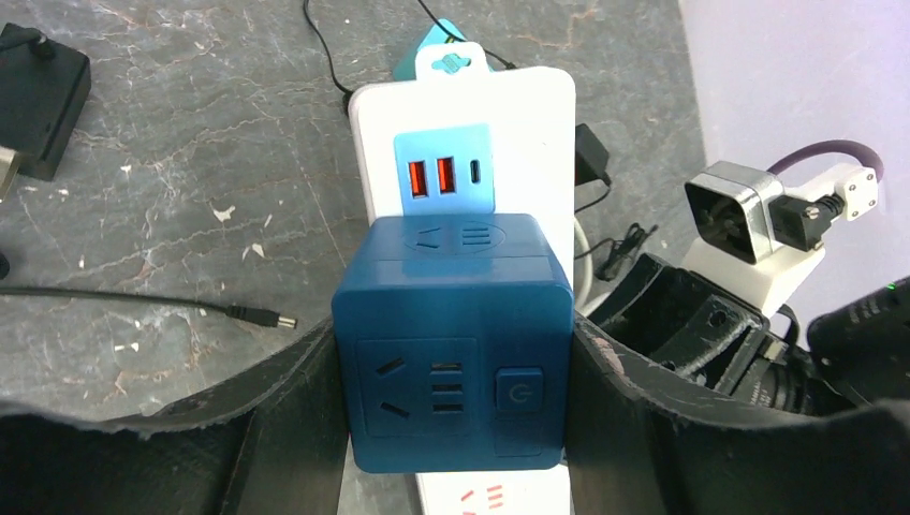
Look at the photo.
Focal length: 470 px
[request] xyz of the plug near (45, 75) relative to the camera, in centimetres, axes x right, y down, z forward.
[reply] (-16.2, -7.1, 17.9)
